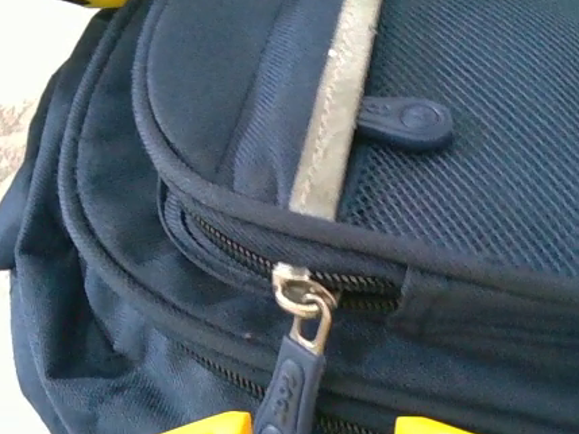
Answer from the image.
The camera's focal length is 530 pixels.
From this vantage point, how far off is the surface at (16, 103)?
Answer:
Approximately 34 cm.
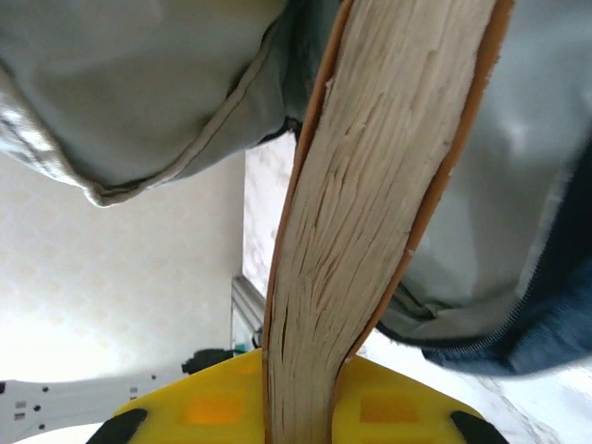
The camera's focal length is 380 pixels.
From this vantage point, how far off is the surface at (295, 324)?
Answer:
Approximately 7 cm.
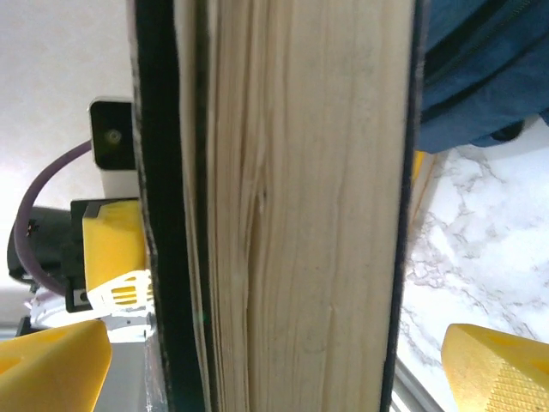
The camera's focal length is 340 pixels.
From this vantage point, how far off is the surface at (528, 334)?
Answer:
Approximately 24 cm.
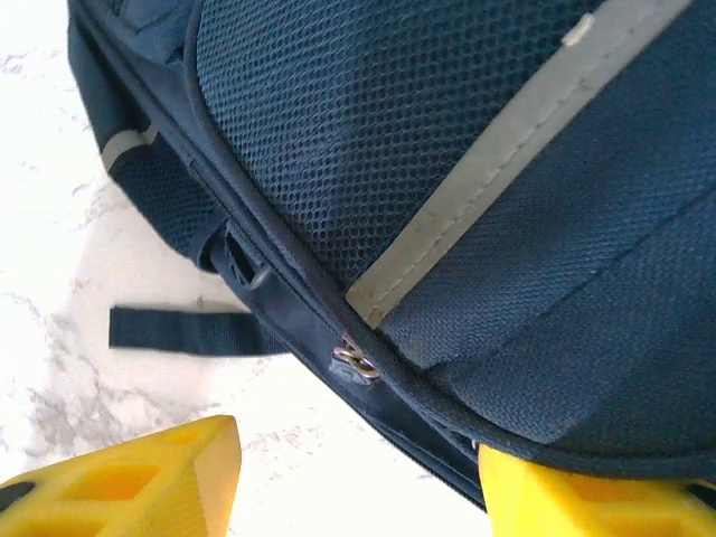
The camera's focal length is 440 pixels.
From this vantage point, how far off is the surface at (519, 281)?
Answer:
Approximately 7 cm.
